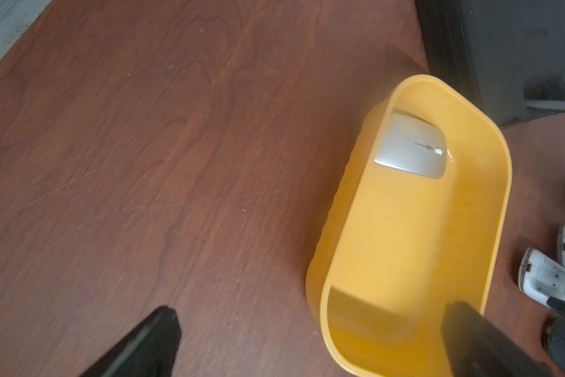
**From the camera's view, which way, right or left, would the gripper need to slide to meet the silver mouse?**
Right.

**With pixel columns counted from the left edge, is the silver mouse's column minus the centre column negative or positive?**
Positive.

